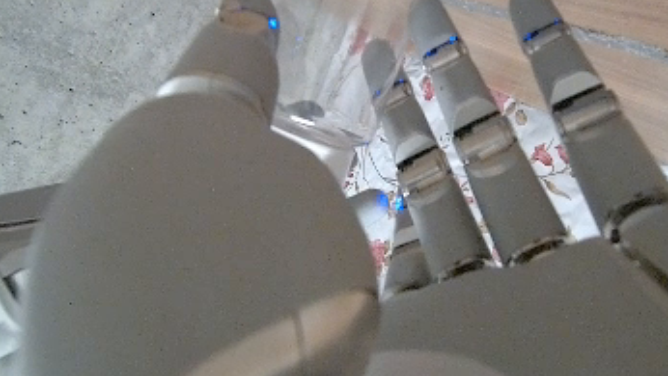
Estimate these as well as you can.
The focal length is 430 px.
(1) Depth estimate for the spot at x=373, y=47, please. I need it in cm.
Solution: 12.8 centimeters
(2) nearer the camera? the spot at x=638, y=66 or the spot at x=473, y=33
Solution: the spot at x=638, y=66
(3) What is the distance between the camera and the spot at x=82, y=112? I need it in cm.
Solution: 72.6 centimeters
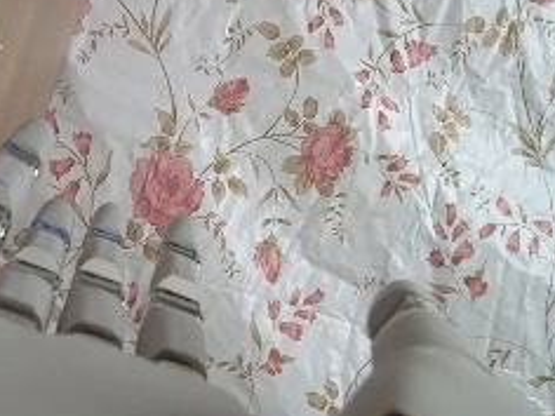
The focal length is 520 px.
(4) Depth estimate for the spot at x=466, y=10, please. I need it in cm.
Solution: 65.9 centimeters
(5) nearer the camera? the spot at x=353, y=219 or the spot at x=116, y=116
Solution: the spot at x=116, y=116
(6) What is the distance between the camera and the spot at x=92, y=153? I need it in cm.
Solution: 50.6 centimeters
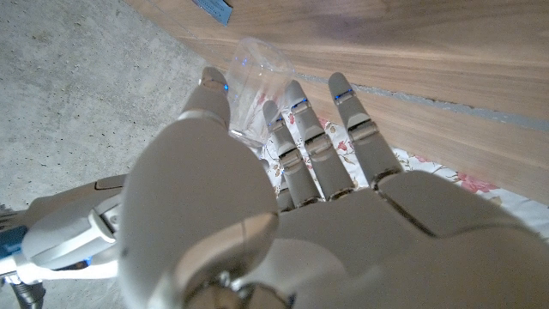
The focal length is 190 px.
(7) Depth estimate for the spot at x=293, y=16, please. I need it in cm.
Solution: 19.2 centimeters
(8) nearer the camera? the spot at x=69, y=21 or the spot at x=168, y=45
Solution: the spot at x=69, y=21
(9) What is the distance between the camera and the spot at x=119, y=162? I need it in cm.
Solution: 69.1 centimeters
